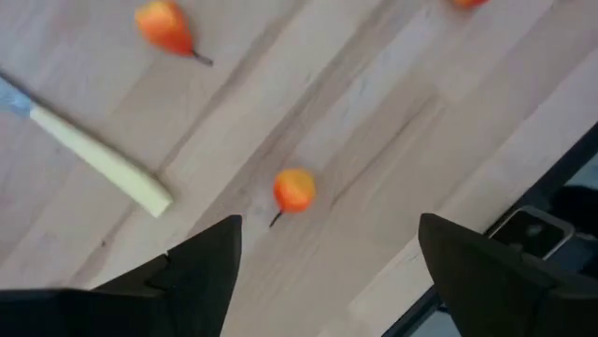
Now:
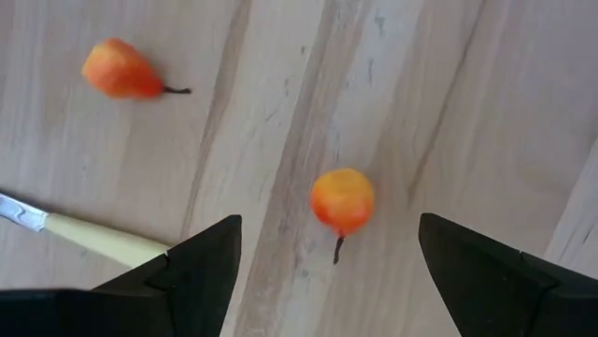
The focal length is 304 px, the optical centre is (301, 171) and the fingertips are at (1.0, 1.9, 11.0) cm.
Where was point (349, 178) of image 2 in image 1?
[304, 179]
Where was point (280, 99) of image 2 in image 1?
[278, 103]
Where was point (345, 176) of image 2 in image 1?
[301, 177]
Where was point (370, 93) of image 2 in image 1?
[339, 126]
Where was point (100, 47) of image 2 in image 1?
[159, 3]
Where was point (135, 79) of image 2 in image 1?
[176, 38]
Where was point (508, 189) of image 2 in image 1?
[388, 219]
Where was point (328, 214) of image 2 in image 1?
[282, 196]
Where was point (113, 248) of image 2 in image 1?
[94, 157]
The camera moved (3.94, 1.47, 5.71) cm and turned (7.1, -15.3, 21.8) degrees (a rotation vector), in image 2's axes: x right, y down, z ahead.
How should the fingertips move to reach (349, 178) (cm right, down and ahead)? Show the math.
Match in image 1: (304, 179)
Lens distortion: small
Without the rotation = (304, 179) rotated by (-7.1, 15.3, -21.8) degrees = (396, 200)
Disparity in x = 396 - 349 = 47 px
Pixels from centre = 396 - 301 = 95 px
Depth = (focal length * move right - pixels from centre * move ahead) / disparity = (304 * 3.94 - 95 * 5.71) / 47 = (1197.76 - 542.45) / 47 = 655.31 / 47 = 13.9 cm
Right of the camera = (x - centre x) * depth / focal length = (349 - 301) * 13.9 / 304 = 2.2 cm
Down from the camera = (y - centre y) * depth / focal length = (178 - 171) * 13.9 / 304 = 0.3 cm
From the fingertips = (right, down, depth) - fingertips = (2.2, 0.3, 13.9) - (1.0, 1.9, 11.0) = (1.2, -1.6, 2.9) cm
Would closing now pinch that exact spot? no
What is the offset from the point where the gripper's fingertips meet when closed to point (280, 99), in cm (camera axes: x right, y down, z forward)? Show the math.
Match in image 1: (278, 103)
Lens distortion: small
Without the rotation = (278, 103) rotated by (-7.1, 15.3, -21.8) degrees = (341, 139)
Disparity in x = 341 - 280 = 61 px
Pixels from centre = 341 - 301 = 40 px
Depth = (focal length * move right - pixels from centre * move ahead) / disparity = (304 * 3.94 - 40 * 5.71) / 61 = (1197.76 - 228.4) / 61 = 969.36 / 61 = 15.9 cm
Right of the camera = (x - centre x) * depth / focal length = (280 - 301) * 15.9 / 304 = -1.1 cm
Down from the camera = (y - centre y) * depth / focal length = (99 - 171) * 15.9 / 304 = -3.8 cm
From the fingertips = (right, down, depth) - fingertips = (-1.1, -3.8, 15.9) - (1.0, 1.9, 11.0) = (-2.1, -5.7, 4.9) cm
Would closing now pinch that exact spot? no
